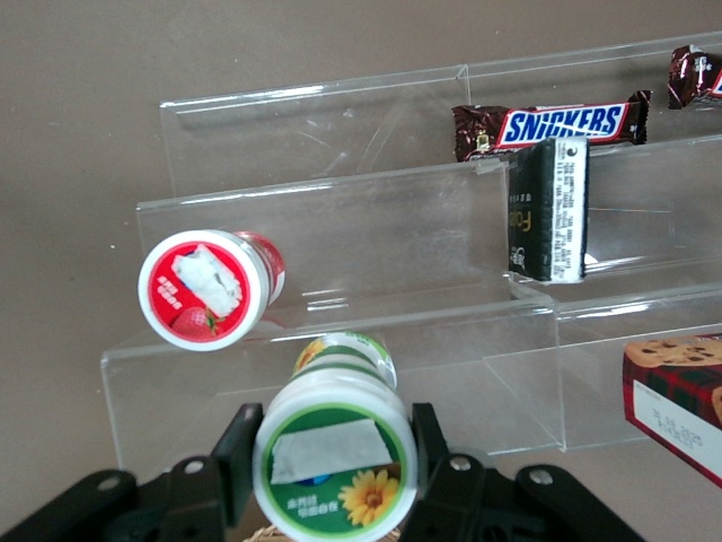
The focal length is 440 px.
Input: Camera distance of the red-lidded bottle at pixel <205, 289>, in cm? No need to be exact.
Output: 19 cm
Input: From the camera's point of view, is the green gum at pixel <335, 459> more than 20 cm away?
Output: no
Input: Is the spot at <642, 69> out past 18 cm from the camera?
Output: yes
